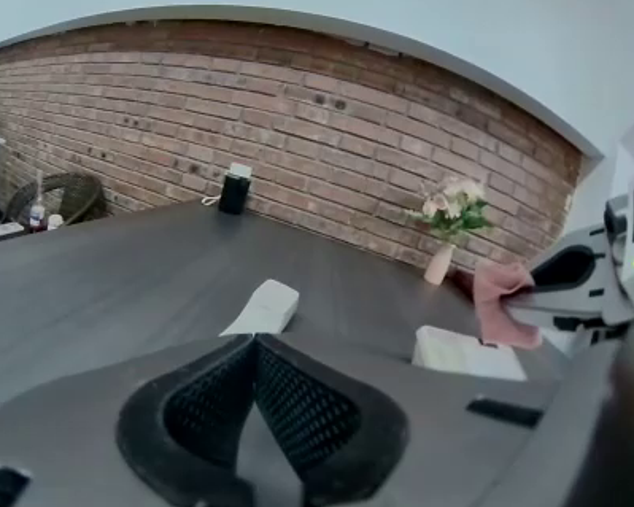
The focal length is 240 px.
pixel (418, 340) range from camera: 27.8 centimetres
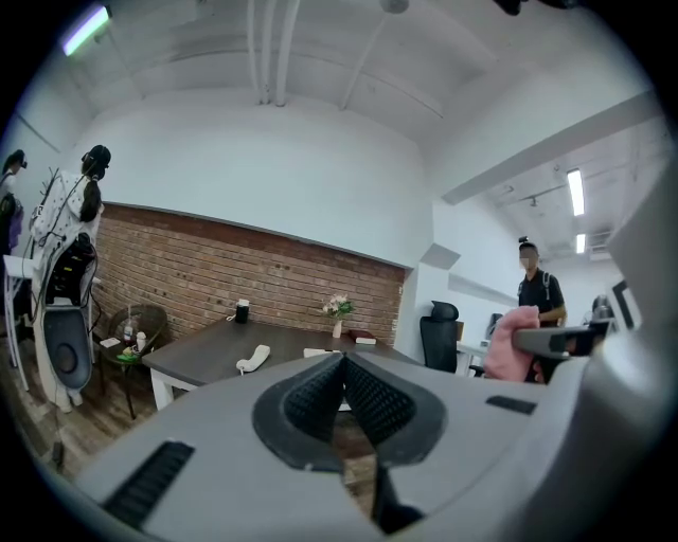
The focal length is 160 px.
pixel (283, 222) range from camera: 107.9 centimetres
